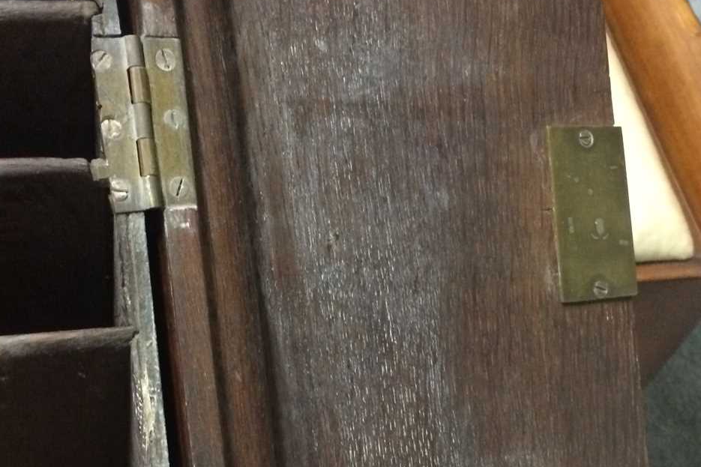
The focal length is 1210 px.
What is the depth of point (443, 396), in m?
0.38
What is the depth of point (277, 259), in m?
0.35
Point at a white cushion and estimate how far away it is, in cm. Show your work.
Position in the image: (646, 178)
Edges: (608, 37), (669, 259)
Size in pixels = sqrt((669 - 608)**2 + (259 - 37)**2) = 230 px
Physical size ~ 10.6 cm
Distance from the camera = focal length * physical size / size in pixels = 1210 * 10.6 / 230 = 55.8 cm
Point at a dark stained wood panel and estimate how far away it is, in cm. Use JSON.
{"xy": [423, 267], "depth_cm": 37.3}
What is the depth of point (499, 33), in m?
0.38
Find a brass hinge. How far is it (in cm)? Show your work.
Position in the image: (143, 124)
Edges: (132, 36), (152, 207)
Size in pixels = sqrt((152 - 132)**2 + (207 - 36)**2) = 172 px
Physical size ~ 4.7 cm
Distance from the camera = focal length * physical size / size in pixels = 1210 * 4.7 / 172 = 33.1 cm
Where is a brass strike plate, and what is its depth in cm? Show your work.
Position in the image: (592, 214)
Edges: (583, 128), (601, 299)
Size in pixels = sqrt((601 - 583)**2 + (299 - 128)**2) = 172 px
Physical size ~ 5.6 cm
Distance from the camera = focal length * physical size / size in pixels = 1210 * 5.6 / 172 = 39.4 cm
